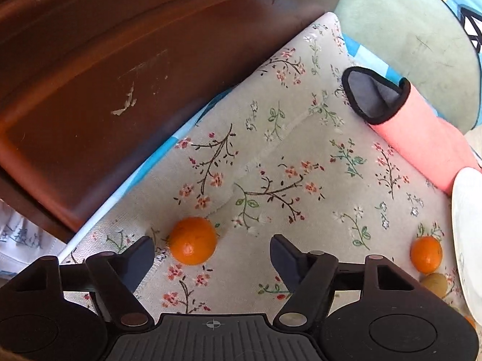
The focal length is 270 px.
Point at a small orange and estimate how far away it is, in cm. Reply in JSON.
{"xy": [192, 240], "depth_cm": 15.4}
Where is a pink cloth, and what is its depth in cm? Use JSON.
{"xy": [424, 139], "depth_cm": 22.6}
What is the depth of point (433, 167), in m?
0.225
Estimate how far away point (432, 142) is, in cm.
22.7
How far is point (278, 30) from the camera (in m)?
0.201
